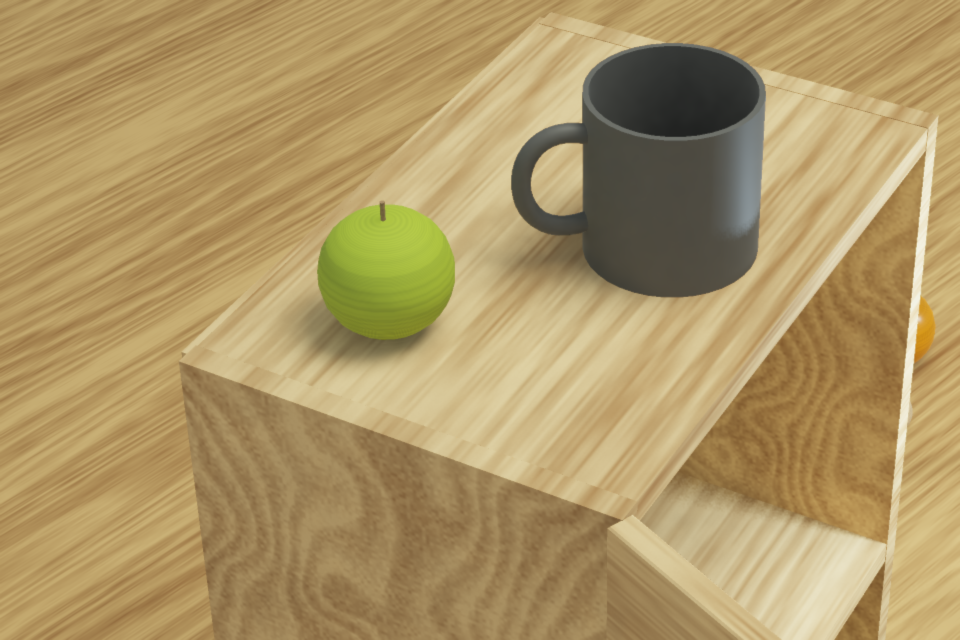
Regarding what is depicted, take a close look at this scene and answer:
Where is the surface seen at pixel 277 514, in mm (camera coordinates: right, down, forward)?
(-98, 94, 1191)

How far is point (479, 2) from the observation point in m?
2.63

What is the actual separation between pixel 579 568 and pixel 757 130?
227mm

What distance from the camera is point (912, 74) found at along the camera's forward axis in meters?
2.50

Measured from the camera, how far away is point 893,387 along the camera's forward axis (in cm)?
141.8

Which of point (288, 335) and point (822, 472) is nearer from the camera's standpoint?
point (288, 335)

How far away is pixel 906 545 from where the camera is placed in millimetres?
1943

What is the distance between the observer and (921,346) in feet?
6.85

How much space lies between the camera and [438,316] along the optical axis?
3.830 ft

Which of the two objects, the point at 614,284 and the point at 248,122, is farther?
the point at 248,122

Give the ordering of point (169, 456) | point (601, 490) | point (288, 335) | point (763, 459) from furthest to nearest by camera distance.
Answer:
point (169, 456) > point (763, 459) > point (288, 335) > point (601, 490)

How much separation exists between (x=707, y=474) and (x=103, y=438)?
2.323ft

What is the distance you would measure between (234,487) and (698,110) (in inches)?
11.61

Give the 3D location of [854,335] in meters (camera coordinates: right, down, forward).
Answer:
(0.214, 0.009, 1.411)

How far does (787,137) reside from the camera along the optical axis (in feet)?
4.28

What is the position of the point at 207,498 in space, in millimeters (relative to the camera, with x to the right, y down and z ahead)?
(-134, 88, 1213)

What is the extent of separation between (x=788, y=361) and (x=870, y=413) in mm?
56

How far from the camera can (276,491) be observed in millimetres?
1181

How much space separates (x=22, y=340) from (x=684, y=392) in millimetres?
1160

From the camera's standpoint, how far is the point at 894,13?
259.3 cm

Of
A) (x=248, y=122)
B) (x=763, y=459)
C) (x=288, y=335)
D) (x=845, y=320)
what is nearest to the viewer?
(x=288, y=335)

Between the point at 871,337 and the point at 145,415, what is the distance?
33.86 inches
